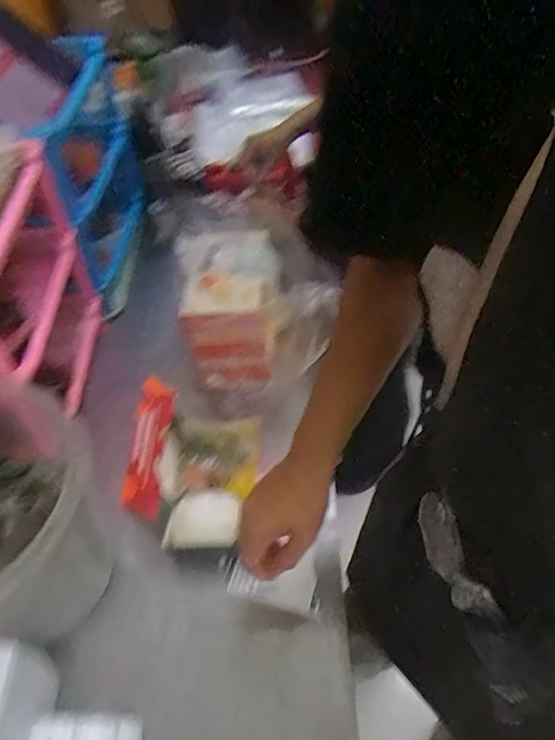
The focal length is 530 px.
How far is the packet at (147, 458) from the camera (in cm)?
63.6
